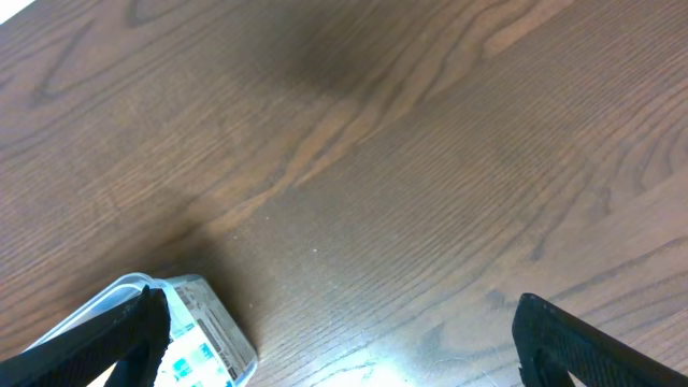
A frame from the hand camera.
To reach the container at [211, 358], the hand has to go left.
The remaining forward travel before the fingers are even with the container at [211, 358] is 123 millimeters.
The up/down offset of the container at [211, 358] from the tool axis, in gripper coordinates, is 163 millimeters down.
